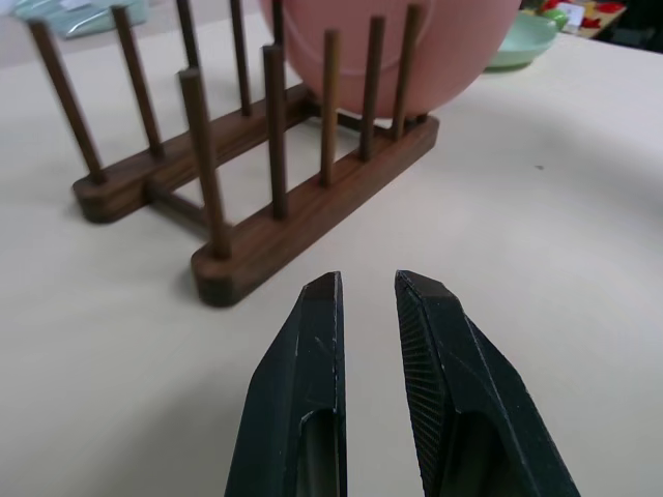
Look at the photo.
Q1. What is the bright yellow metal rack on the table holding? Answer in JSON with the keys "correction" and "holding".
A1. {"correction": "The rack is dark brown wood, not bright yellow metal.", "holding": "a pink, rounded dish-like item"}

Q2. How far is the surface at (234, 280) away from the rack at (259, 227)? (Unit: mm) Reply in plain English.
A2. Close to 33 mm.

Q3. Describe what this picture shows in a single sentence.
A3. A black two-fingered gripper is held over a white surface near a dark wooden peg rack with a pink, rounded dish-like item in it, with a pale green dish and other items in the background.

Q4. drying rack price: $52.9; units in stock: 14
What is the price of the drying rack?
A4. The drying rack costs $52.9.

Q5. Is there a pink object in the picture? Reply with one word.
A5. Yes

